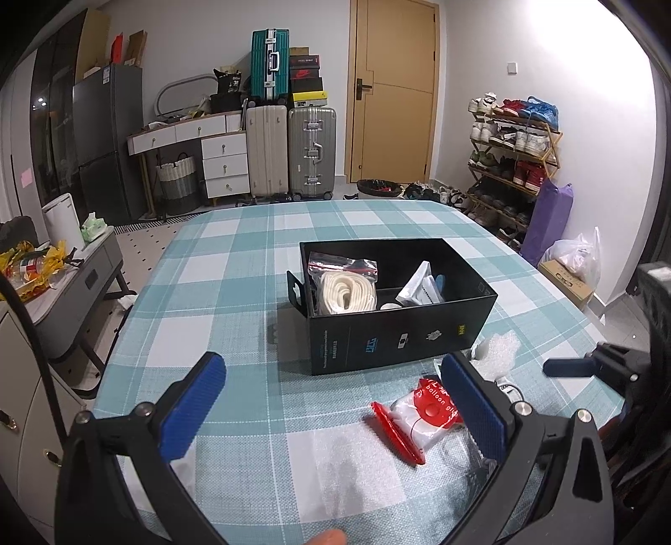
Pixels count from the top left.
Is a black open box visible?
Yes.
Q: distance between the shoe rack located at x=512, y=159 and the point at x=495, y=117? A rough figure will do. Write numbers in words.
Thirty-one centimetres.
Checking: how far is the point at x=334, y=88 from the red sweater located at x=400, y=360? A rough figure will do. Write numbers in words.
Can't see any red sweater.
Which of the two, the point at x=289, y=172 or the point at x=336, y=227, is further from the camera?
The point at x=289, y=172.
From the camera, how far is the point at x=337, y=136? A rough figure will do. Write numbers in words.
Two hundred twelve centimetres.
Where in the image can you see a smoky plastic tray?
No smoky plastic tray in view.
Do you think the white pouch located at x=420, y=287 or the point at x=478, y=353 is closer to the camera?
The point at x=478, y=353.
